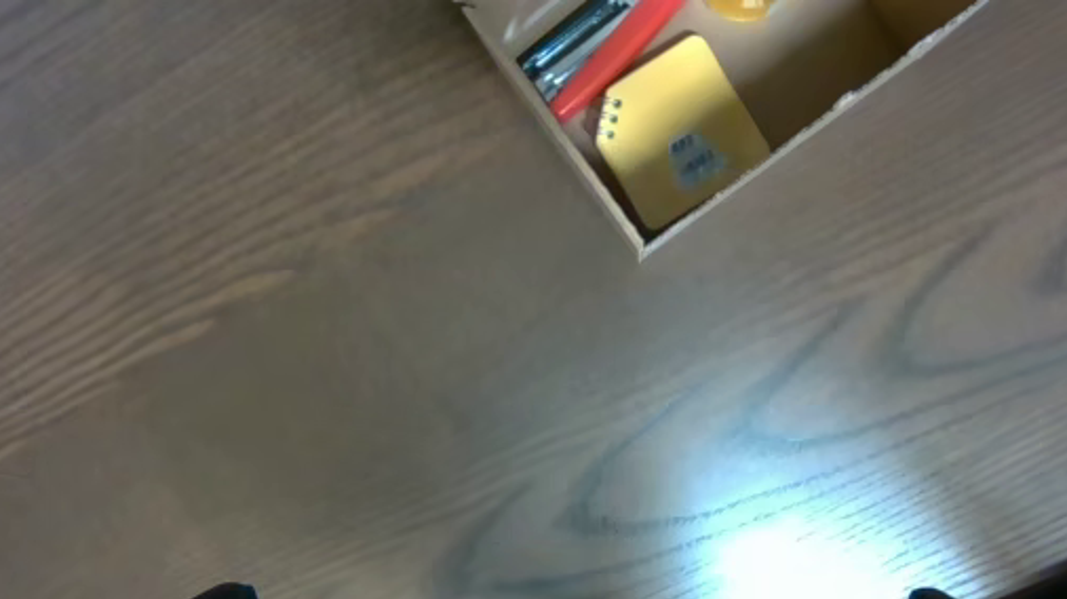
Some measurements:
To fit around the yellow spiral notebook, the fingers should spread 7.9 centimeters.
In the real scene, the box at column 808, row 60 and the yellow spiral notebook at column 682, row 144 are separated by 8.4 centimeters, point to point.
